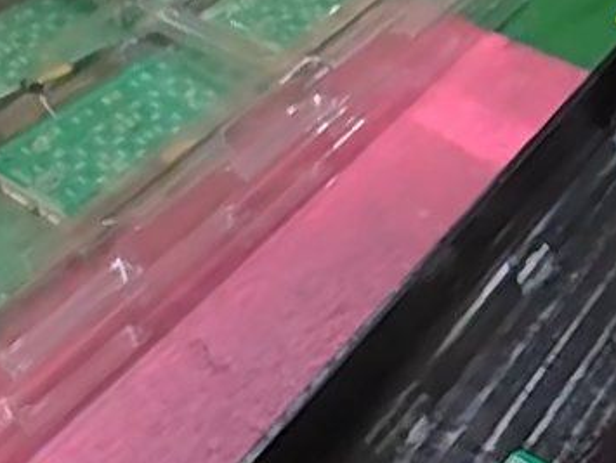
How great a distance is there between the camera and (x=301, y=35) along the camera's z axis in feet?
1.26

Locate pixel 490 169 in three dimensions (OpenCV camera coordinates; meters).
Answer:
(0.069, -0.024, 0.377)

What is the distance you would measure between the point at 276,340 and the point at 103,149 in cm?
9.2

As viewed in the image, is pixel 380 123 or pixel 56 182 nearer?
pixel 56 182

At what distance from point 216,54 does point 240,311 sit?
0.11 m

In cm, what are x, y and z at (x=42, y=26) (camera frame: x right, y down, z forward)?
(-10.9, -8.4, 40.0)

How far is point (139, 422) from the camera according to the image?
11.66 inches

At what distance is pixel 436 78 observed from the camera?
1.343ft

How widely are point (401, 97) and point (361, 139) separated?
0.099 feet

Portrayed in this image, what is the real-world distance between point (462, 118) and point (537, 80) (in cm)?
4.3

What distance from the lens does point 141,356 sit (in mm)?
311

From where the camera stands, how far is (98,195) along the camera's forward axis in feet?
1.07

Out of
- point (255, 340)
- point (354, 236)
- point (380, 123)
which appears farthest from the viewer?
point (380, 123)

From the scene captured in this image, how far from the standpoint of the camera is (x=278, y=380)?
12.17 inches

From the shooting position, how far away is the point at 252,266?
33.9cm

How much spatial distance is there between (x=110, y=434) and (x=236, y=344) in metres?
0.05

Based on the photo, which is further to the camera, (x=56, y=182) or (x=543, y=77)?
(x=543, y=77)

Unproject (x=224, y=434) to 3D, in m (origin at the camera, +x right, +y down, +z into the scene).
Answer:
(-0.025, 0.061, 0.295)

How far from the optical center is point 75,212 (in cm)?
32.0

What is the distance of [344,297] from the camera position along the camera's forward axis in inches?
13.11

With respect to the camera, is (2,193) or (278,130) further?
(278,130)

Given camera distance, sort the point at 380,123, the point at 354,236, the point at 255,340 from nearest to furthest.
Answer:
1. the point at 255,340
2. the point at 354,236
3. the point at 380,123
